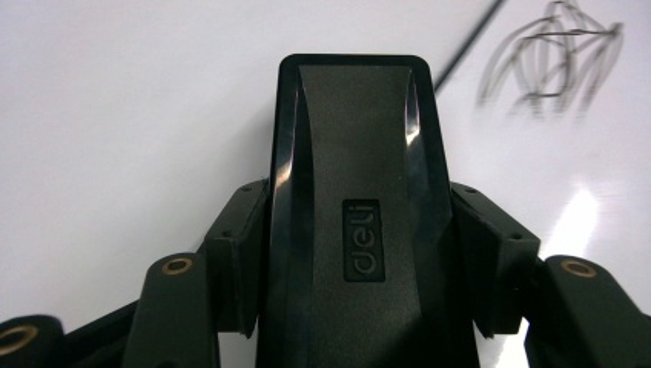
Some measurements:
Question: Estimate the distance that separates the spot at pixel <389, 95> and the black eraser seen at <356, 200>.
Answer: approx. 1.3 inches

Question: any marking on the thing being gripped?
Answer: Yes, it has "deli" embossed in a small rectangular recess.

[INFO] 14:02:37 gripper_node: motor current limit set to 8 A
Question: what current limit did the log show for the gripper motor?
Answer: The log shows a motor current limit of 8 A.

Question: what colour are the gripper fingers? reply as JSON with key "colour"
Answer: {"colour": "black"}

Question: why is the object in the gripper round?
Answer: It isn't, it's roughly rectangular.

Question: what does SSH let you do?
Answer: Log in to a remote machine securely

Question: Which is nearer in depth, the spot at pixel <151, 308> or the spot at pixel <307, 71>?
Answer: the spot at pixel <151, 308>

